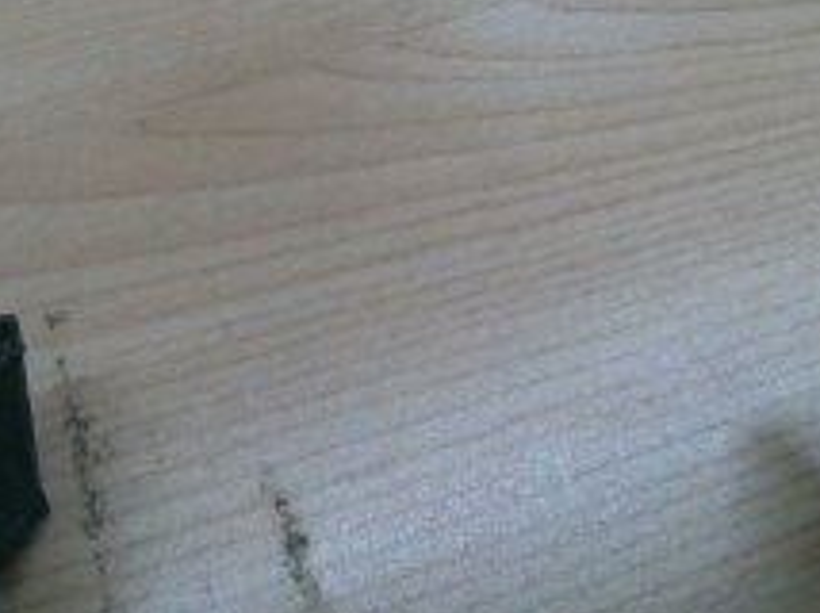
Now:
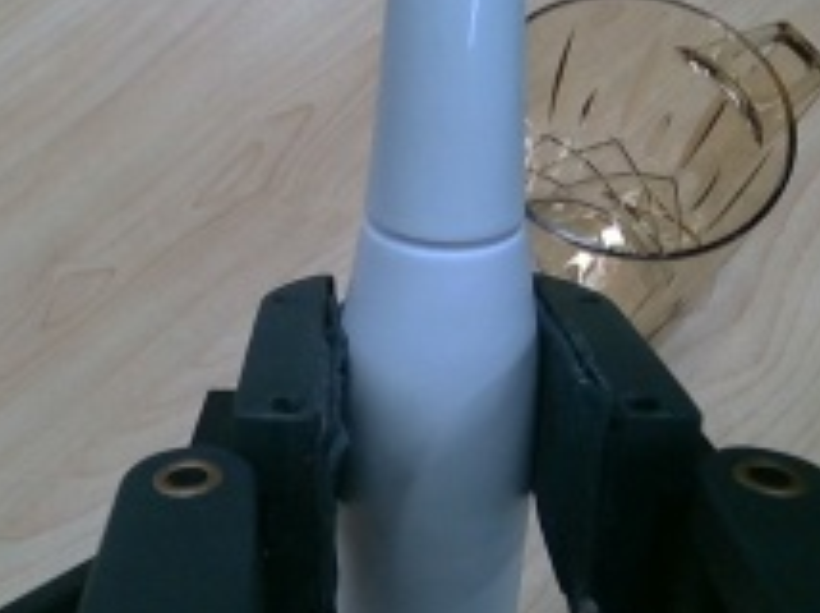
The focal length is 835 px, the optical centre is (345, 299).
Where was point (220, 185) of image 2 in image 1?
out of view
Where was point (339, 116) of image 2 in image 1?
out of view
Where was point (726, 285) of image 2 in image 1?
out of view
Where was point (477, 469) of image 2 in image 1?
moved
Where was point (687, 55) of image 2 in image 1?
out of view
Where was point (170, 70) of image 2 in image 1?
out of view
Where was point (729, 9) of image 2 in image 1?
out of view
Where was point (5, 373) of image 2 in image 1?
out of view
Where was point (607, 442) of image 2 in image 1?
on the gripper
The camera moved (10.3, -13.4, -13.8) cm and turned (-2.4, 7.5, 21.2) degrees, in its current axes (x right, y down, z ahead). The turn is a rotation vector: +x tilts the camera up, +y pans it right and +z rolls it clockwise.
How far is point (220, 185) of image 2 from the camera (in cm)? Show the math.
In image 1: out of view, so can't triangulate
Depth by eye ≈ 31.5 cm
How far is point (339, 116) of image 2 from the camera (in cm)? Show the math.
In image 1: out of view, so can't triangulate
Depth by eye ≈ 32.5 cm
